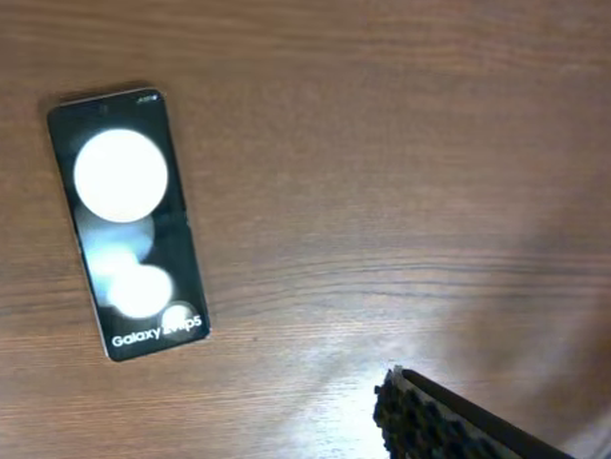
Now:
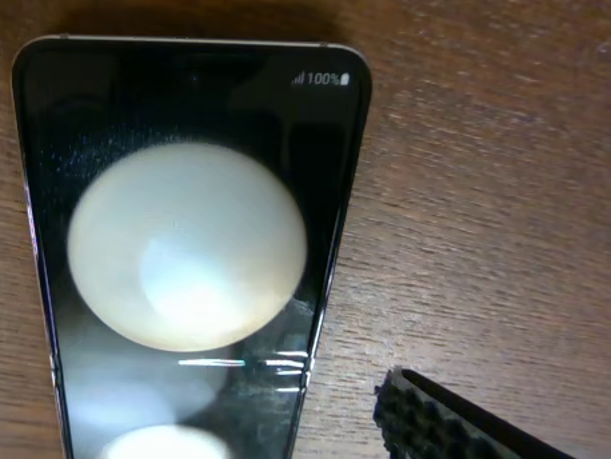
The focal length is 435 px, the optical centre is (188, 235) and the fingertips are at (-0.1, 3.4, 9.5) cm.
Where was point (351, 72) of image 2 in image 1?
[156, 94]
